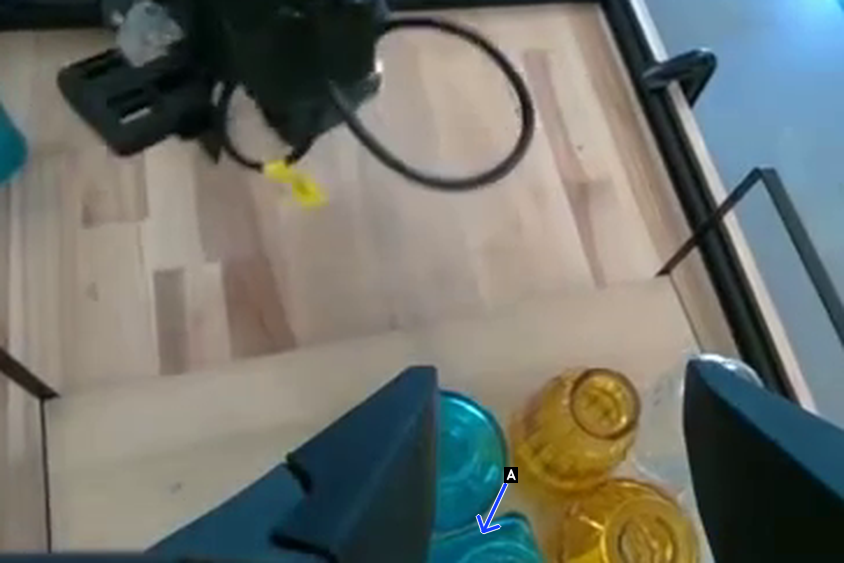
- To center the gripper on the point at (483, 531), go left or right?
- left
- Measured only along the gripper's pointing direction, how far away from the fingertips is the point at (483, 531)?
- 181 mm
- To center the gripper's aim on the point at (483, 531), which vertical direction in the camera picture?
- down
